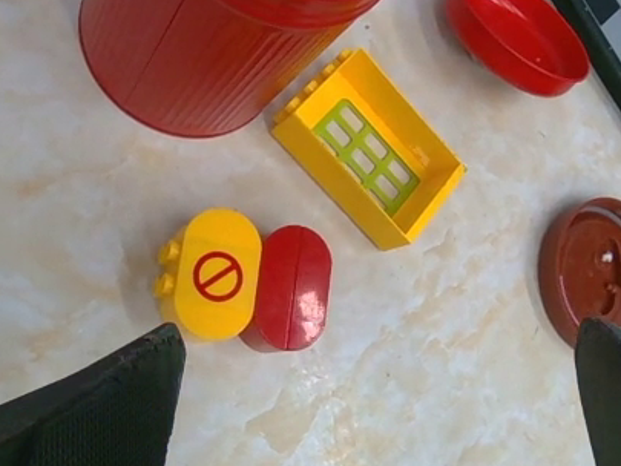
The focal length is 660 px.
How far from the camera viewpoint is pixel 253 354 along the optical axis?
350mm

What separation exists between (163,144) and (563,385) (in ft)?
0.99

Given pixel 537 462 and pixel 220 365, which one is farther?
pixel 537 462

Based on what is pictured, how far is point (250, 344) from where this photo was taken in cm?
34.4

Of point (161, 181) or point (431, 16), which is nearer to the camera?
point (161, 181)

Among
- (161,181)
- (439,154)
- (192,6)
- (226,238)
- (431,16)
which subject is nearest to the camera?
(192,6)

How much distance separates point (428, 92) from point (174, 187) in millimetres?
182

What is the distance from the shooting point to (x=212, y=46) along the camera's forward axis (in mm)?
259

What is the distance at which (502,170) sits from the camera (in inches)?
17.60

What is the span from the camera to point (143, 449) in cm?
12.4

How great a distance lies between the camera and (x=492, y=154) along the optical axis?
44.6 centimetres

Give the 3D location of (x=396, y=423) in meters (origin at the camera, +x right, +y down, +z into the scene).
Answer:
(0.050, 0.111, 0.378)

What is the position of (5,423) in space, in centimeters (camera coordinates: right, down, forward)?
(-4.1, 2.6, 9.3)

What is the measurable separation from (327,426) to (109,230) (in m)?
0.15

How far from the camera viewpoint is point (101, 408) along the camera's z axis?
0.11 metres

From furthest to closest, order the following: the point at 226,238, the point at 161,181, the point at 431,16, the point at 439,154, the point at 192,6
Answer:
the point at 431,16
the point at 439,154
the point at 161,181
the point at 226,238
the point at 192,6

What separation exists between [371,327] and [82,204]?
16.8 centimetres

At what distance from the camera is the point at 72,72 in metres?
0.34

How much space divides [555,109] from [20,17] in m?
0.35

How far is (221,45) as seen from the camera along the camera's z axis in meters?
0.26

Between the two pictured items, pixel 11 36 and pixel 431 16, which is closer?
pixel 11 36

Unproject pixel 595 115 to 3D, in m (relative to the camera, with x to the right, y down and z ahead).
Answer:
(0.224, -0.092, 0.500)

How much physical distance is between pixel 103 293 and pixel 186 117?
93 millimetres
